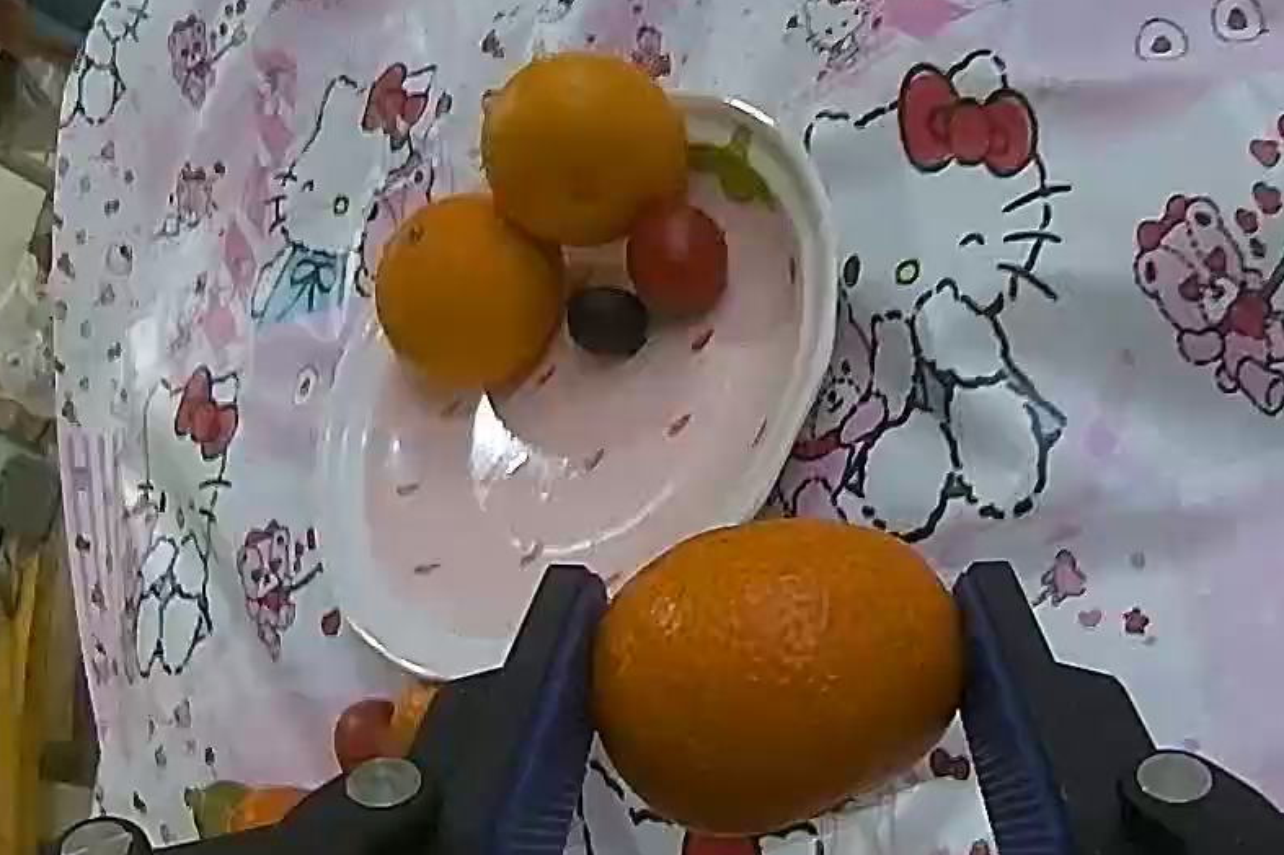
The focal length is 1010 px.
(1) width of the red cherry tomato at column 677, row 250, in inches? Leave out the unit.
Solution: 1.2
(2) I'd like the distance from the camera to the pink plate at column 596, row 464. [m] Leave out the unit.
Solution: 0.297
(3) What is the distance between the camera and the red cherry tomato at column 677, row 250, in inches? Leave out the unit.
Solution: 11.5
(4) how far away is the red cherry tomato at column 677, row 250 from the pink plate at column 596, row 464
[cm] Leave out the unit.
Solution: 6.8
